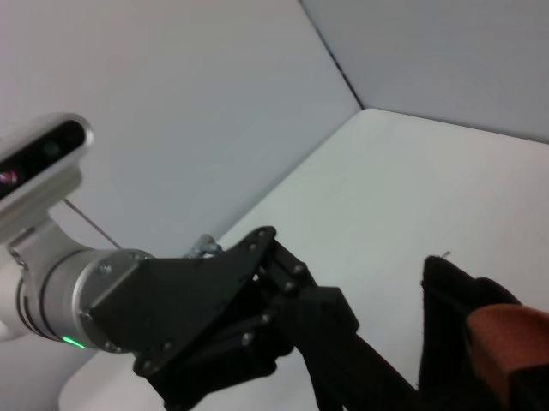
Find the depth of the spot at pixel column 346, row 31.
680 mm
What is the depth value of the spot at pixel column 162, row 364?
199 mm
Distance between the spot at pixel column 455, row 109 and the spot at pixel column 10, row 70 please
514 mm
